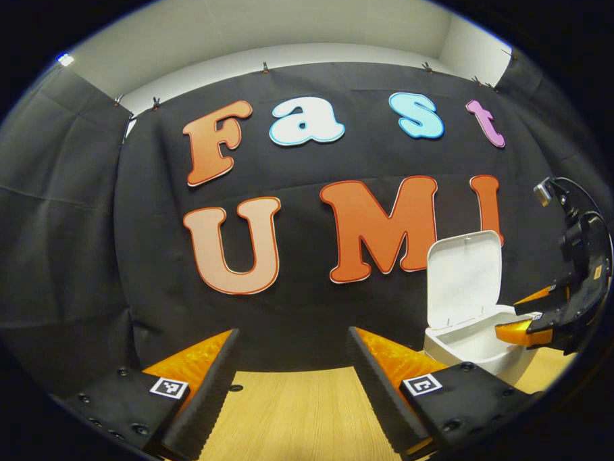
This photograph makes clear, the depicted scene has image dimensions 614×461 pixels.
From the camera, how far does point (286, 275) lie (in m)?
0.611

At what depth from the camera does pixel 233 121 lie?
2.137 feet

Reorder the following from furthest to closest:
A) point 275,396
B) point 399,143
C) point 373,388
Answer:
point 399,143 > point 275,396 > point 373,388

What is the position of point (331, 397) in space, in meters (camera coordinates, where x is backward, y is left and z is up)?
(-0.444, -0.087, -0.542)

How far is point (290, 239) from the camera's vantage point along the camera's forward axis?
24.08 inches

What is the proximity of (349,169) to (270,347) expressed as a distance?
695mm

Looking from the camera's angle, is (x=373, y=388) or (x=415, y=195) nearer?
(x=373, y=388)

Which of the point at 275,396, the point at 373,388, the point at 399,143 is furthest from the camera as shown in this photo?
the point at 399,143

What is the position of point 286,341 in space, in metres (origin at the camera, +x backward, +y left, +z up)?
(-0.611, 0.059, -0.404)

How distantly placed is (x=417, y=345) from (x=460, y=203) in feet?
1.879

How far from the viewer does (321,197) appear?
60.8cm

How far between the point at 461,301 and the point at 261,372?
69.9 cm

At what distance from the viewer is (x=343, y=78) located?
664 millimetres

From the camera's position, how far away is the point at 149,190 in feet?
2.006

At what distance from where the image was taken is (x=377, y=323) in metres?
0.598

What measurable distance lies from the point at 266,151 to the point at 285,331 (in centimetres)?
65.0

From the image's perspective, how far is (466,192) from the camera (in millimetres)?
599

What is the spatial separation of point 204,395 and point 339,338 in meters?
0.644

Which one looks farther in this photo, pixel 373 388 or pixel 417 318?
pixel 417 318

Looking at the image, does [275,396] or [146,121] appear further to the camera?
[146,121]

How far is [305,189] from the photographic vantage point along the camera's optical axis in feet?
2.027

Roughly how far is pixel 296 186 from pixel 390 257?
14.17 inches

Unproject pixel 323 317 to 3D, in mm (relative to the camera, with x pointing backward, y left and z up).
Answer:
(-604, -53, -297)
